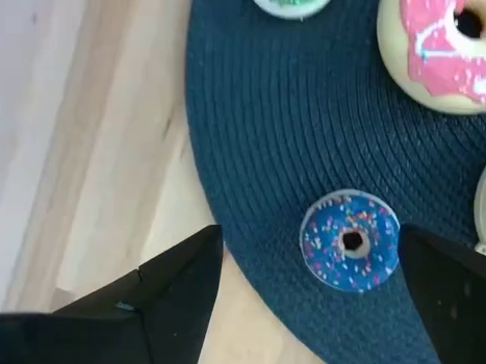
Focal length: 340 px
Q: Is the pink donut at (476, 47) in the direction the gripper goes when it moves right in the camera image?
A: yes
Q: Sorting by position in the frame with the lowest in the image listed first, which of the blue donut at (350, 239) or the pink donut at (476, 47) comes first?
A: the blue donut
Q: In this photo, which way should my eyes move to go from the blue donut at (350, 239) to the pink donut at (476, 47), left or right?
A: right
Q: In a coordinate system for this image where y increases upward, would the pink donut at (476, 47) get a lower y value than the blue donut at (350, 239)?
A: no
